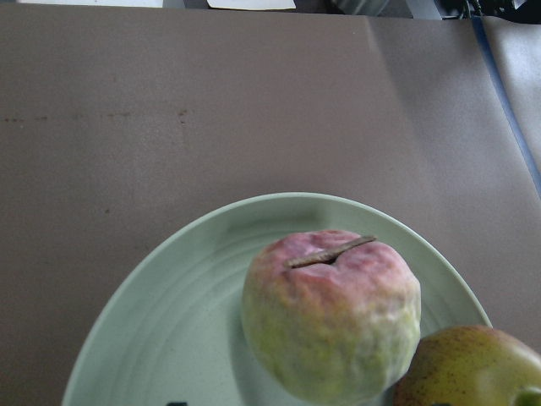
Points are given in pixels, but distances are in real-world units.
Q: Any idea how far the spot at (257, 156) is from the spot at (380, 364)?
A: Around 144 millimetres
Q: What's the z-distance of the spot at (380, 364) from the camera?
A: Around 142 millimetres
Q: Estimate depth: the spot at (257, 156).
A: Around 245 millimetres
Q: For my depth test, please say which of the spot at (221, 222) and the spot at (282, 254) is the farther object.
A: The spot at (221, 222)
